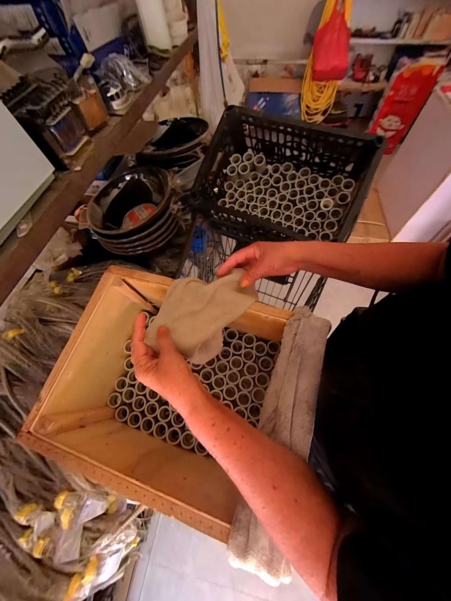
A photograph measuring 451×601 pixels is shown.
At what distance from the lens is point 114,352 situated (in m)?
0.47

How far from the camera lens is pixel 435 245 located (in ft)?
1.05

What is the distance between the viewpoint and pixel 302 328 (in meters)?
0.34

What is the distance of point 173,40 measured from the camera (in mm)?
822

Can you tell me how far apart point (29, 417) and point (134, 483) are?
0.20 m

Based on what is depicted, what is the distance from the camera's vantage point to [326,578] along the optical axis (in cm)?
19.8

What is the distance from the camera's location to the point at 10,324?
73.4 cm

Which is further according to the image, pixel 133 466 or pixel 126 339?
pixel 126 339

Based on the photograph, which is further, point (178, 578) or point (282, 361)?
point (178, 578)

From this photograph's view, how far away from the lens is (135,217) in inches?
37.92

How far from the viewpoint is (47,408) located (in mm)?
347

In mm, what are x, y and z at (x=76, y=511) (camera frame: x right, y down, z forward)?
(-343, 488, 503)

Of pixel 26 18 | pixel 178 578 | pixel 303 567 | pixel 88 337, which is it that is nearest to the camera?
pixel 303 567

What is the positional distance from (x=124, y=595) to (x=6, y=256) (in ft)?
4.14

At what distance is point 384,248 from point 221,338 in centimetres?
30.7

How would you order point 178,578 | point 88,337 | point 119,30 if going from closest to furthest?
point 88,337 → point 119,30 → point 178,578

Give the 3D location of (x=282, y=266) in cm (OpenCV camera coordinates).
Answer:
(9.7, -5.8, 36.9)

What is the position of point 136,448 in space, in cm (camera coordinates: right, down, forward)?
(-15.9, 26.2, 38.7)

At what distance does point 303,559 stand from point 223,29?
1.49 m

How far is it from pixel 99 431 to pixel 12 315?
2.097ft

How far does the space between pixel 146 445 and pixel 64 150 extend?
22.26 inches

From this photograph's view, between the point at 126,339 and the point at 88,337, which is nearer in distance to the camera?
the point at 88,337

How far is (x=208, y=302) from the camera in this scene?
357 mm
